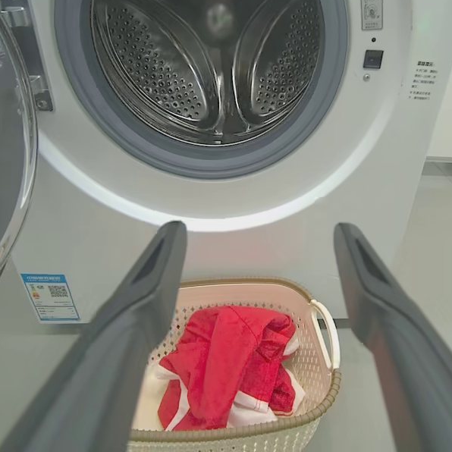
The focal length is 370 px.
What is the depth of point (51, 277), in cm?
57.1
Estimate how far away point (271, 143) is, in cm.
50.0
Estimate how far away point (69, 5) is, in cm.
39.9
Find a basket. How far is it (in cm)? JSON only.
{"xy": [271, 293], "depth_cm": 58.2}
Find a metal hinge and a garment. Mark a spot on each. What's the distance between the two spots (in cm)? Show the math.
Metal hinge: pixel (14, 3), depth: about 38.7 cm
Garment: pixel (233, 386), depth: about 47.7 cm
Offset across the image: about 50.6 cm
Depth offset = 47.7 - 38.7 = 9.0 cm
Distance = sqrt(offset across the image^2 + depth offset^2) = sqrt(50.6^2 + 9.0^2) = 51.4 cm
